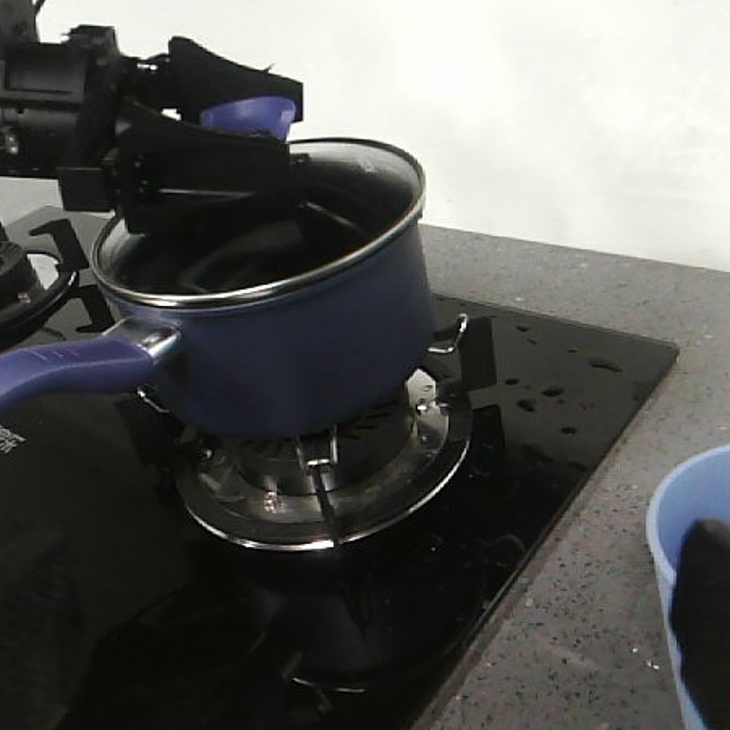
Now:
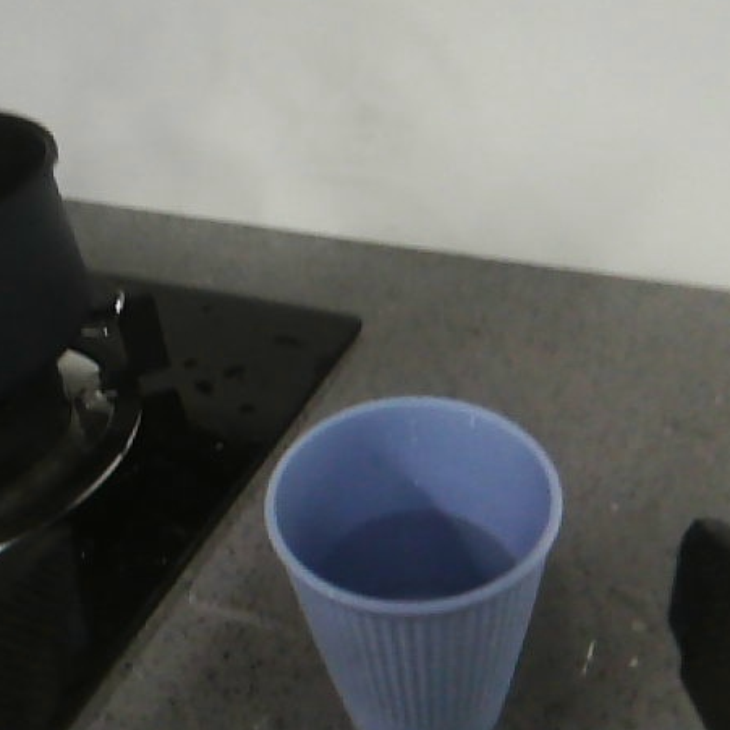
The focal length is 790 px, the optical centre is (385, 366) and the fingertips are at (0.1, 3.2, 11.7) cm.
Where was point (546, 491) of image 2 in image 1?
out of view
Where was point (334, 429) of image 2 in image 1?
[704, 463]
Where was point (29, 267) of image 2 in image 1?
[403, 295]
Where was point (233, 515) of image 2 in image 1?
[560, 532]
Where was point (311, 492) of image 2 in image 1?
[679, 521]
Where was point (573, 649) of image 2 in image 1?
out of view
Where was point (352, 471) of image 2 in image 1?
[715, 505]
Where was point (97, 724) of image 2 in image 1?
[456, 701]
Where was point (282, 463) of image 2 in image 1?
[659, 491]
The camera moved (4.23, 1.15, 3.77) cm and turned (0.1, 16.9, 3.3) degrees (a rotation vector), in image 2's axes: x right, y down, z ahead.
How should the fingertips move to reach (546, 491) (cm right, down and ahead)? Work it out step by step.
Same point in image 1: out of view, so can't triangulate
Estimated depth ≈ 22.2 cm
Right of the camera = (x - centre x) · depth / focal length = (546 - 385) · 22.2 / 790 = 4.5 cm
Down from the camera = (y - centre y) · depth / focal length = (491 - 366) · 22.2 / 790 = 3.5 cm
From the fingertips = (right, down, depth) - fingertips = (4.5, 3.5, 22.2) - (0.1, 3.2, 11.7) = (4.4, 0.3, 10.5) cm
Between the fingers? no
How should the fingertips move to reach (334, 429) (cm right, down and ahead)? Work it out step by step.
Same point in image 1: (704, 463)
Lens distortion: small
With the camera's turn undone = (704, 463) rotated by (-0.1, -16.9, -3.3) degrees = (460, 447)
Disparity in x = 460 - 334 = 126 px
Pixels from centre = 460 - 385 = 75 px
Depth = (focal length · move right - pixels from centre · move ahead) / disparity = (790 · 4.23 - 75 · 3.77) / 126 = (3341.7 - 282.75) / 126 = 3058.95 / 126 = 24.3 cm
Right of the camera = (x - centre x) · depth / focal length = (334 - 385) · 24.3 / 790 = -1.6 cm
Down from the camera = (y - centre y) · depth / focal length = (429 - 366) · 24.3 / 790 = 1.9 cm
From the fingertips = (right, down, depth) - fingertips = (-1.6, 1.9, 24.3) - (0.1, 3.2, 11.7) = (-1.7, -1.3, 12.6) cm
Between the fingers? no
